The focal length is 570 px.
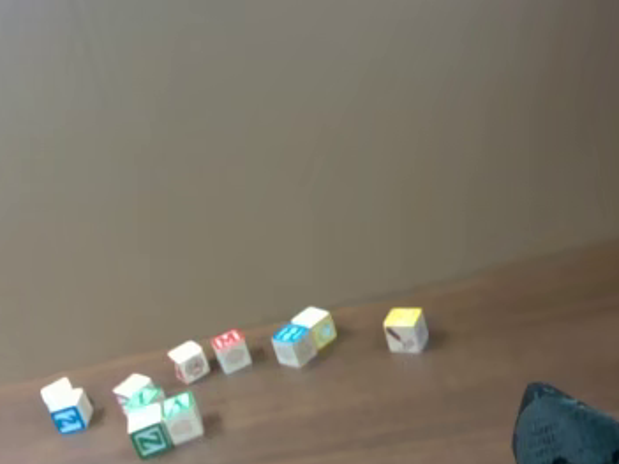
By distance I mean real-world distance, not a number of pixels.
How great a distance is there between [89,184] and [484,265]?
0.453m

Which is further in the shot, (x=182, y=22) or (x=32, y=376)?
(x=32, y=376)

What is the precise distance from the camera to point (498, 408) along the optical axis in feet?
1.496

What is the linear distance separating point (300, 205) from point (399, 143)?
12.4 centimetres

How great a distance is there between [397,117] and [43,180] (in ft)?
1.315

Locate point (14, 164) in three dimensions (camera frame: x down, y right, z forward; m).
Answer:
(-0.076, -0.337, 0.615)

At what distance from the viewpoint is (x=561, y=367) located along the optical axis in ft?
1.579

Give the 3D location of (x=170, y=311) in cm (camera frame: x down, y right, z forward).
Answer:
(9.5, -16.9, 68.2)

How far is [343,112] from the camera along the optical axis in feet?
1.981

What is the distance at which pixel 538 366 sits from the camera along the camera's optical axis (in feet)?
1.608

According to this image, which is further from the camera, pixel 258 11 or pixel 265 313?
pixel 265 313

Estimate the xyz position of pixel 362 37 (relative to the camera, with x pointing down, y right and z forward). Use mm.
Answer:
(-196, 52, 577)

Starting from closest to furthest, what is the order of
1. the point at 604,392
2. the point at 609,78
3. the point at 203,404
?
1. the point at 604,392
2. the point at 203,404
3. the point at 609,78

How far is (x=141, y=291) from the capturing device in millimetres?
673

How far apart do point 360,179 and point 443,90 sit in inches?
4.86

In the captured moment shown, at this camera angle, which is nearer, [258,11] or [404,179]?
[258,11]

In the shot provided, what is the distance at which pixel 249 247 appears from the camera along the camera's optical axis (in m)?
0.656

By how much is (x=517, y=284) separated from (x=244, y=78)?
35.2 centimetres

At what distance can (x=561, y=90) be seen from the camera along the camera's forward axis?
23.65 inches

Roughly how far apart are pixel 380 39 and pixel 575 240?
305 millimetres

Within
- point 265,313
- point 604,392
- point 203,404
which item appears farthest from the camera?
point 265,313

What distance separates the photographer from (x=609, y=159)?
0.626 metres

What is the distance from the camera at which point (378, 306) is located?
652mm
